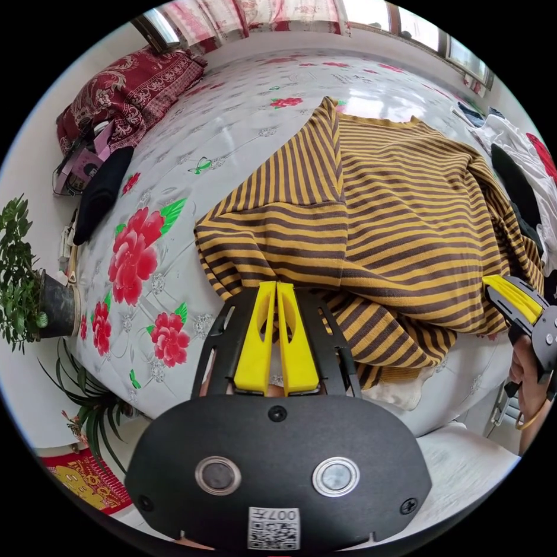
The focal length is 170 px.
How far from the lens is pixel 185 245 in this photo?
20.5cm

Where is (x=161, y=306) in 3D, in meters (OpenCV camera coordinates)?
(-0.163, 0.037, 0.196)

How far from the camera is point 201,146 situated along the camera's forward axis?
256mm

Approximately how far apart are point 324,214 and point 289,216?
0.033 m

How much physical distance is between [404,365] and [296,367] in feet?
0.346

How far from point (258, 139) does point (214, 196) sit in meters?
0.137

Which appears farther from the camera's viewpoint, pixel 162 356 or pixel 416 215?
pixel 162 356

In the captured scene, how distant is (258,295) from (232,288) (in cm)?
6.7

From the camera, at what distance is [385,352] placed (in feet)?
0.335

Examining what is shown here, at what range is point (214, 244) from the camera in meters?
0.160

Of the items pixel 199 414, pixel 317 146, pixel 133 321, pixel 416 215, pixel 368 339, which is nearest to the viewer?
pixel 199 414

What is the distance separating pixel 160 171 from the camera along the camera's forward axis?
268mm

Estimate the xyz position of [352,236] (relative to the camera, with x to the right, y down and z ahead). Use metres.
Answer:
(0.075, -0.044, 0.159)

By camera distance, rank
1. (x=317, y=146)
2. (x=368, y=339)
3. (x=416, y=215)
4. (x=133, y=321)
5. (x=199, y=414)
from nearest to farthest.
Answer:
(x=199, y=414) < (x=368, y=339) < (x=416, y=215) < (x=317, y=146) < (x=133, y=321)

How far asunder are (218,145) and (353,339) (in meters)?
0.370

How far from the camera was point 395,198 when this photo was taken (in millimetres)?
152

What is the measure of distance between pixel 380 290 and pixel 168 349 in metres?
0.248

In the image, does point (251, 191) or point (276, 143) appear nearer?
point (251, 191)

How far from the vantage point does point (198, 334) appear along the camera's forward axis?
17.7 centimetres

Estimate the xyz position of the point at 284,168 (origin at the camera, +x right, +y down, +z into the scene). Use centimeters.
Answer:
(0.7, -13.4, 17.7)

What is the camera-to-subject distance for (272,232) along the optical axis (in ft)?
0.495

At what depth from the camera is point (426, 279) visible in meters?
0.110

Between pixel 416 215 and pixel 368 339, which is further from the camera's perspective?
pixel 416 215
